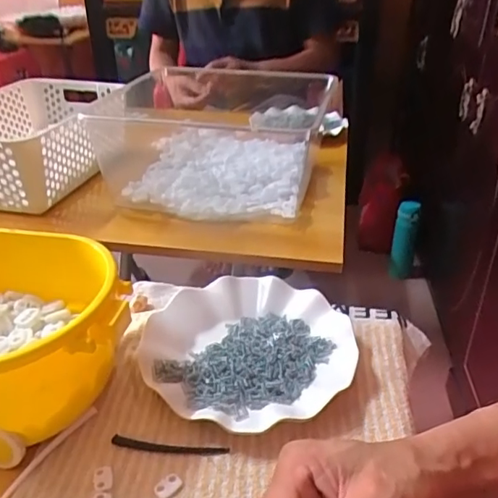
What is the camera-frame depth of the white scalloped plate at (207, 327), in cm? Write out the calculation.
Edges: (138, 354), (358, 354)
Actual size across the line of sight ≈ 19.3 cm
Apparent size = 358 - 138 = 220 px
Focal length ≈ 520 px
Distance from the camera = focal length · actual size / apparent size = 520 · 19.3 / 220 = 45.6 cm
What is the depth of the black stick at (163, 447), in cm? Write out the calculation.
Edges: (111, 439), (227, 453)
Actual size across the line of sight ≈ 8.5 cm
Apparent size = √((227 - 111)² + (453 - 439)²) = 117 px
Distance from the camera = focal length · actual size / apparent size = 520 · 8.5 / 117 = 37.8 cm
